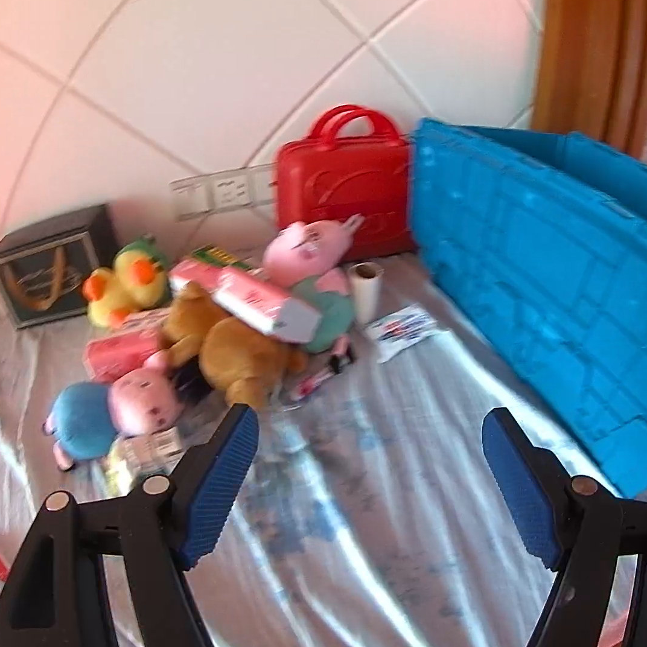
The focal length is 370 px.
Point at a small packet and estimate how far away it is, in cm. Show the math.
Position in the image: (405, 328)
Edge pixels: (374, 344), (430, 316)
Size in the image = √((430 - 374)² + (344 - 316)²) = 63 px
True size ≈ 9.5 cm
Depth = focal length · true size / size in the image = 370 · 9.5 / 63 = 55.8 cm
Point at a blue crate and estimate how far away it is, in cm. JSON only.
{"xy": [580, 291], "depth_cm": 31.5}
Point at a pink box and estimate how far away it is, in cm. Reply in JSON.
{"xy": [254, 297], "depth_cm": 41.7}
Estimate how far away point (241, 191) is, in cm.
68.1
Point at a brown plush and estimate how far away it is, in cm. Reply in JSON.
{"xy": [242, 352], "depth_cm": 40.2}
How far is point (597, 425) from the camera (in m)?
0.329
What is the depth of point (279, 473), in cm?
38.4
